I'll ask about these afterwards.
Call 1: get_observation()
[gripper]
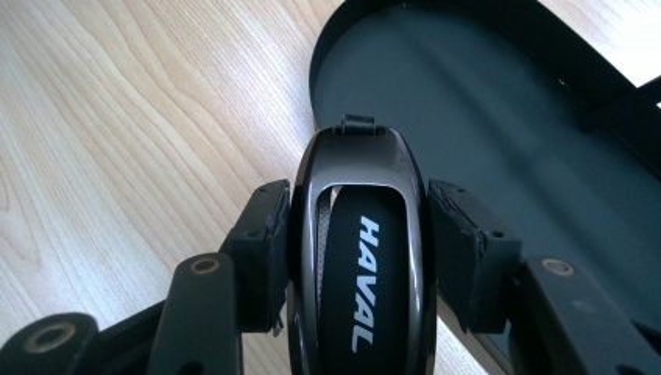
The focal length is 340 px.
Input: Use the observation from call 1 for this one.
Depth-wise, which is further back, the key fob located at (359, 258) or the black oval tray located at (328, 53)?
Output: The black oval tray is further away.
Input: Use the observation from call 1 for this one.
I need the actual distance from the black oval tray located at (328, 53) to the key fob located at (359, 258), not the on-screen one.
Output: About 175 mm, straight-line.
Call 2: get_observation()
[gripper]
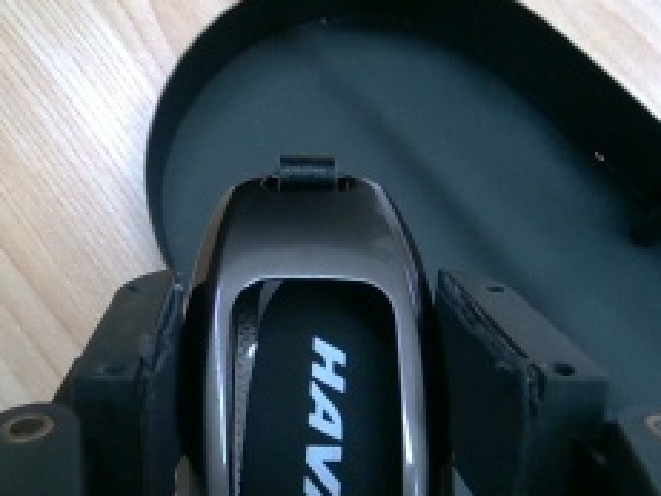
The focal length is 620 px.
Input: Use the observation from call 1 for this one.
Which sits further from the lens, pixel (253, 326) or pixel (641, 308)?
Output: I'd go with pixel (641, 308).
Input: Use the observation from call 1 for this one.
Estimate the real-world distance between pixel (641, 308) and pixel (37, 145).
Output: About 366 mm apart.
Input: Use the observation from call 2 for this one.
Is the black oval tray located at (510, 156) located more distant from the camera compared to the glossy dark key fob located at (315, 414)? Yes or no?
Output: Yes
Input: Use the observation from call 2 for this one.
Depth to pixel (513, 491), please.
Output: 72 mm.
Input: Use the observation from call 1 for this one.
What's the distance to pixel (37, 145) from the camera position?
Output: Approximately 208 mm.
